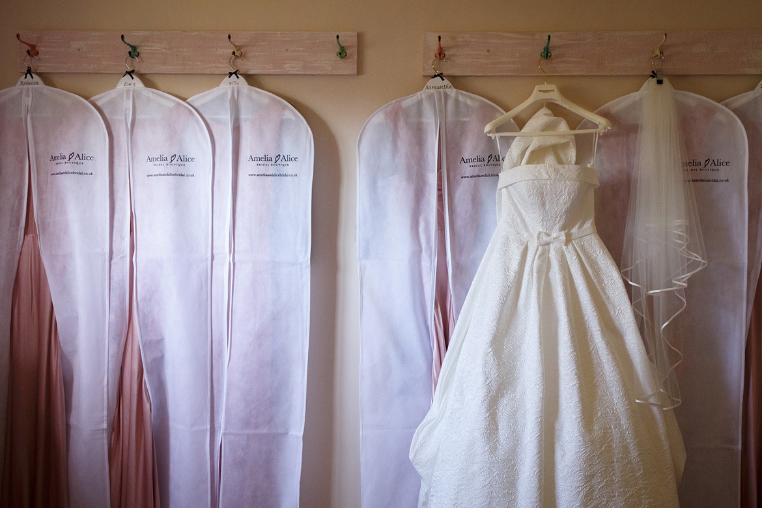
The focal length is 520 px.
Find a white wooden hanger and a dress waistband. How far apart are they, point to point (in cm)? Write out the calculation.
White wooden hanger: at (548, 98), depth ≈ 177.7 cm
Dress waistband: at (561, 236), depth ≈ 164.2 cm
Gap in the image plane ≈ 47.7 cm
Depth gap = 177.7 − 164.2 = 13.5 cm
Total distance = √(gap in the image plane² + depth gap²) = √(47.7² + 13.5²) = 49.6 cm
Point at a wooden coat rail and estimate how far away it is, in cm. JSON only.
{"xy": [191, 51], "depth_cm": 188.2}
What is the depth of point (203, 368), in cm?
185.8
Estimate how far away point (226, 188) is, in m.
1.872
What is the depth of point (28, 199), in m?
1.895
